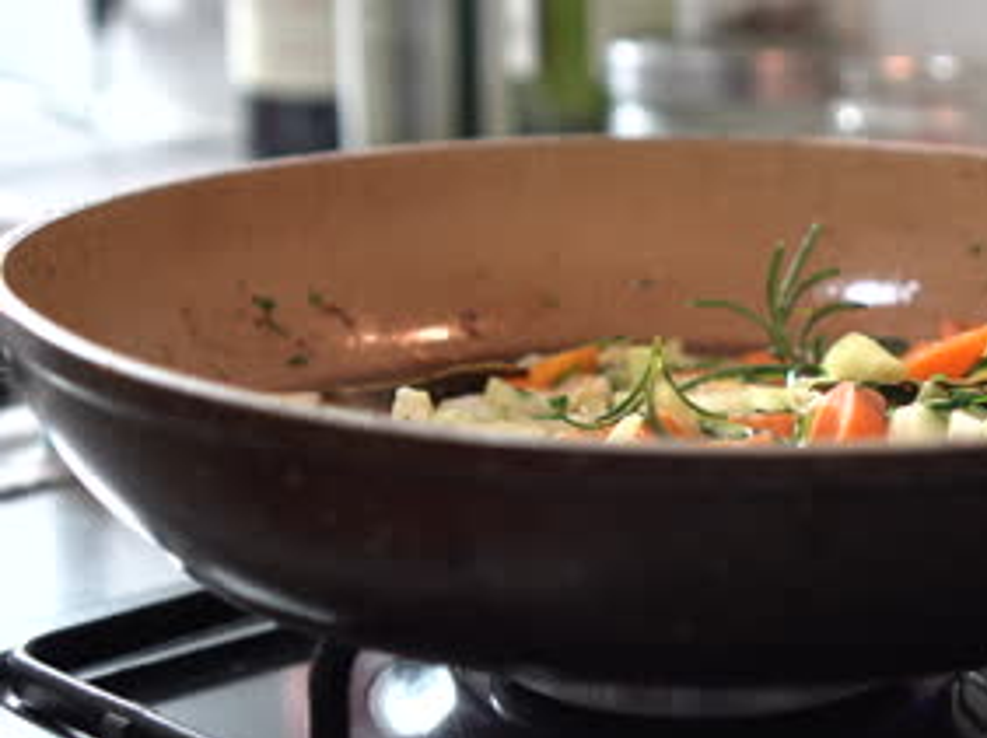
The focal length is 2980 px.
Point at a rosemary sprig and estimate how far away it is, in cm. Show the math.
Location: (638, 400)
Edges: (540, 417), (722, 414)
Size in the image = sqrt((722 - 540)**2 + (417 - 414)**2) = 182 px
Real size ~ 3.7 cm
Distance = focal length * real size / size in the image = 2980 * 3.7 / 182 = 60.6 cm
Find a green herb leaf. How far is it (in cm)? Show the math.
Location: (789, 302)
Edges: (778, 358), (810, 225)
Size in the image = sqrt((810 - 778)**2 + (358 - 225)**2) = 137 px
Real size ~ 3.0 cm
Distance = focal length * real size / size in the image = 2980 * 3.0 / 137 = 65.3 cm
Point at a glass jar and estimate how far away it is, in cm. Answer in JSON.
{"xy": [932, 99], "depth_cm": 97.6}
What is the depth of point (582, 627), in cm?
46.0
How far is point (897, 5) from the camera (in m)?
1.04
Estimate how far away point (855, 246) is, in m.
0.69
